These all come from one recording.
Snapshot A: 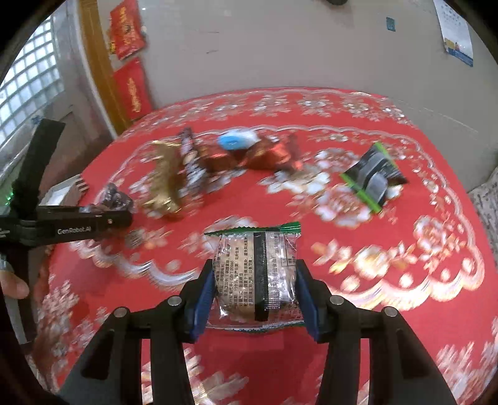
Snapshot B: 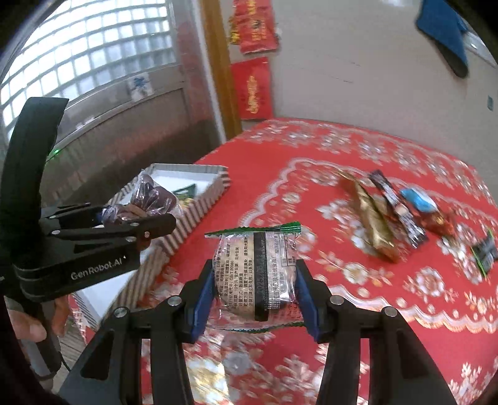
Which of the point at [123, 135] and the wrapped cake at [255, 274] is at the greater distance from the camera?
point at [123, 135]
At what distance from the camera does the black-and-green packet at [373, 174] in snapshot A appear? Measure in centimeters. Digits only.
15.8
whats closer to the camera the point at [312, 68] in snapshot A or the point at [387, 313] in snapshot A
point at [387, 313] in snapshot A
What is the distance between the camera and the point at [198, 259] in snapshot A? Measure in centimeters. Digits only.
15.8
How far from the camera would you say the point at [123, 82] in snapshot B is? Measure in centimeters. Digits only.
35.4
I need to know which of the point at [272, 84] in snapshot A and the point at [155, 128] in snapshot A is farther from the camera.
point at [272, 84] in snapshot A
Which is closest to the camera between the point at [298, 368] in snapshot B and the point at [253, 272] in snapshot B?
point at [253, 272] in snapshot B
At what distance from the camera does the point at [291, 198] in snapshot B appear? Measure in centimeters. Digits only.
30.0
